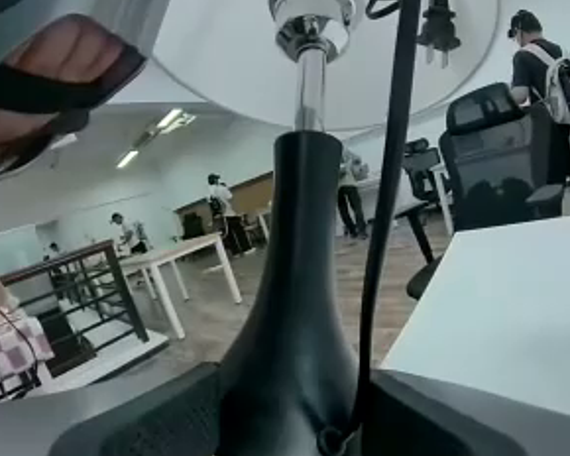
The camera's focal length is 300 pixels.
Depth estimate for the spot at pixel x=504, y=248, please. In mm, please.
406mm
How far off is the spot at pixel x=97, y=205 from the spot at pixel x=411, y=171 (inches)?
177.7in
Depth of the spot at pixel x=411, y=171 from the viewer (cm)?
324.4cm
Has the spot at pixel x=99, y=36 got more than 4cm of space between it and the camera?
yes
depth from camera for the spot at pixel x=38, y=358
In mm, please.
950mm
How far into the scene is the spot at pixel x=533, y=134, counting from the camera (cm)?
91.9cm
